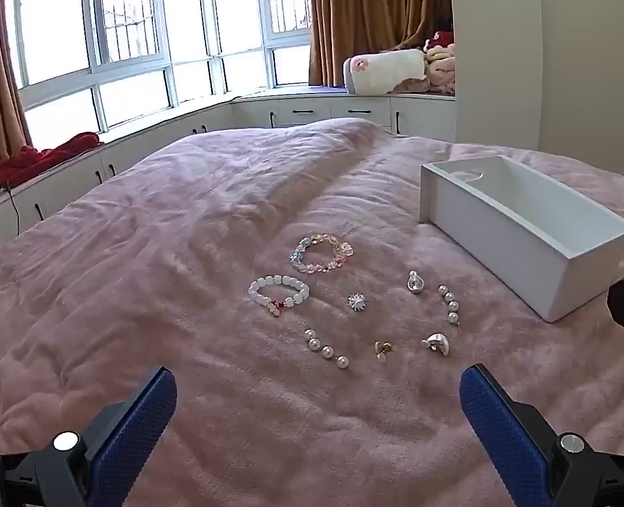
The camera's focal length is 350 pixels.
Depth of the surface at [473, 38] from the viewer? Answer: 44 in.
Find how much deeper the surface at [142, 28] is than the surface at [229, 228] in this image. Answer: 60 in.
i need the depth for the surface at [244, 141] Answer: 41 in.
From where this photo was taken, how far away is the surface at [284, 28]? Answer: 95 in.
